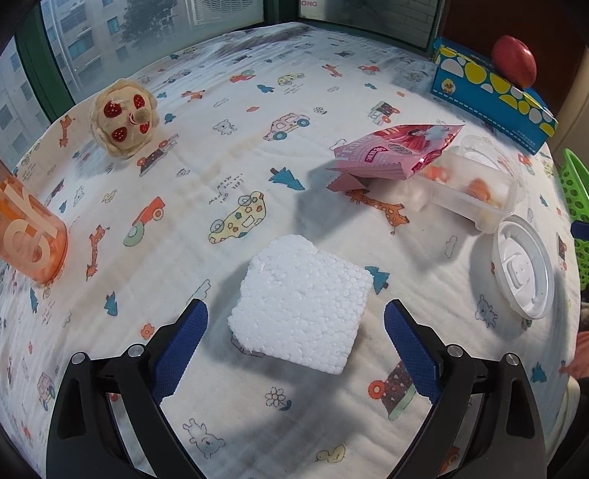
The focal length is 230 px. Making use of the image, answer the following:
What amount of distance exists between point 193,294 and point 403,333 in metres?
0.121

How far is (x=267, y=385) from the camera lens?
11.1cm

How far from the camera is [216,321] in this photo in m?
0.128

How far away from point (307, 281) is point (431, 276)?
90 mm

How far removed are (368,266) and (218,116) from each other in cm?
21.6

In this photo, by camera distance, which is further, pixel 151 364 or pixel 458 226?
pixel 458 226

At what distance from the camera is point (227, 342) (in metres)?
0.122

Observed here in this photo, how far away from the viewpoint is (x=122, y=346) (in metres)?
0.115

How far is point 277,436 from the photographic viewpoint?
0.315ft

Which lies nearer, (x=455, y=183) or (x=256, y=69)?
(x=455, y=183)

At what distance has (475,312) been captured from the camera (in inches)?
4.86

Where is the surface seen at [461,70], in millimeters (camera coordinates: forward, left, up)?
(196, -233, 235)

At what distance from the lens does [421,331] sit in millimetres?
81

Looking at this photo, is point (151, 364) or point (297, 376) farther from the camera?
point (297, 376)

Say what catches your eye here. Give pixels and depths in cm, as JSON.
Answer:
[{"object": "white foam block", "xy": [300, 305], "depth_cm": 10.8}, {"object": "printed cloth", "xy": [226, 152], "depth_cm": 19.3}]

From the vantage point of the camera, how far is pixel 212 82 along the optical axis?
0.896 feet

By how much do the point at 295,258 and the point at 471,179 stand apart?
0.183 metres

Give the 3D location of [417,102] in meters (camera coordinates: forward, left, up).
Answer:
(0.244, -0.166, 0.186)
